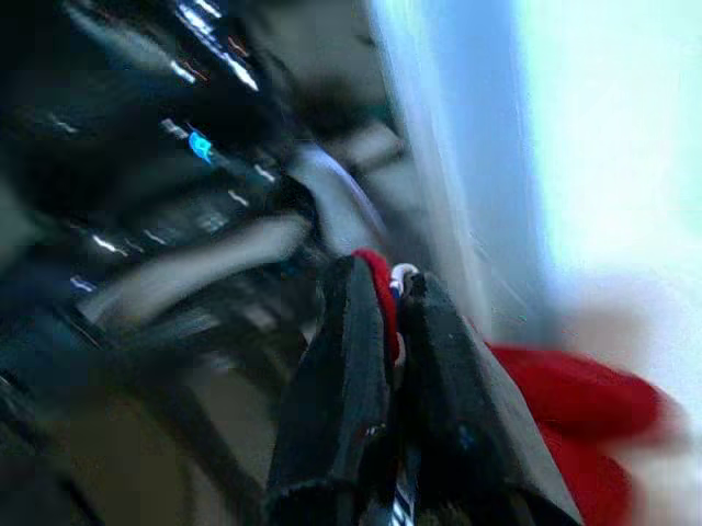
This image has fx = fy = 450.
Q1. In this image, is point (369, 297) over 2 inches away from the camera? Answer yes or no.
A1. Yes.

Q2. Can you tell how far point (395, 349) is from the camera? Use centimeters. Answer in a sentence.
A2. The distance from the camera to point (395, 349) is 7.1 centimeters.

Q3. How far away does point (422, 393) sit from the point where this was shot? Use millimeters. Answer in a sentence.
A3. From the lens, point (422, 393) is about 63 millimeters away.

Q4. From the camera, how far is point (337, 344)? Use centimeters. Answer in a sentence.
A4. The range from the camera to point (337, 344) is 6.8 centimeters.

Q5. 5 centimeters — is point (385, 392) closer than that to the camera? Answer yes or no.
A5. No.

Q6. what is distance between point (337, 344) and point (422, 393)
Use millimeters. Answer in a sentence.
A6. The distance of point (337, 344) from point (422, 393) is about 15 millimeters.

